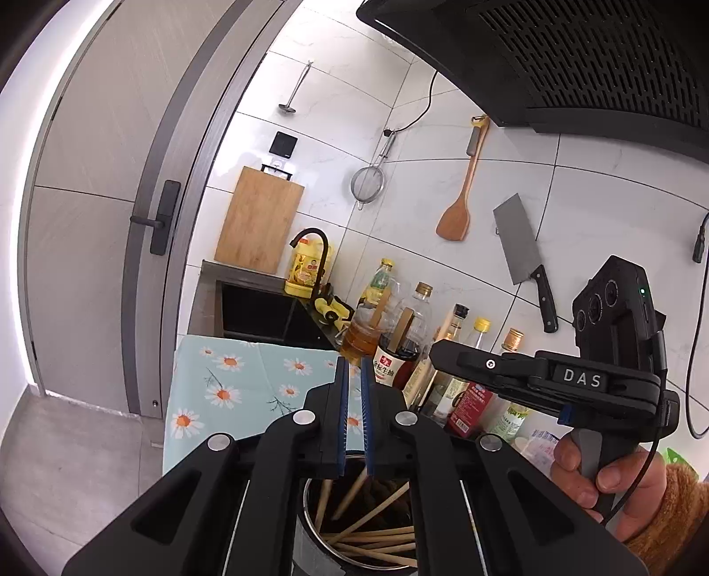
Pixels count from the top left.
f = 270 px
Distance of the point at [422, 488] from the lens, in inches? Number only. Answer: 2.1
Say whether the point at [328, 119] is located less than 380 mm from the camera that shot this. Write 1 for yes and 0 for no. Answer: 0
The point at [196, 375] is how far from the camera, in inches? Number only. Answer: 16.1
